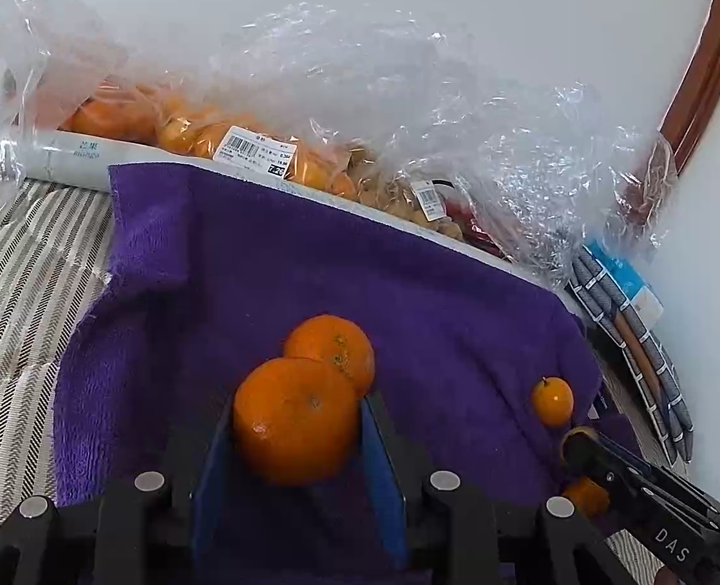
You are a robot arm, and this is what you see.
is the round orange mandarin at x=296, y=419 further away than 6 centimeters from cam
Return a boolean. True
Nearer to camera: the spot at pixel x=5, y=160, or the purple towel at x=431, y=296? The spot at pixel x=5, y=160.
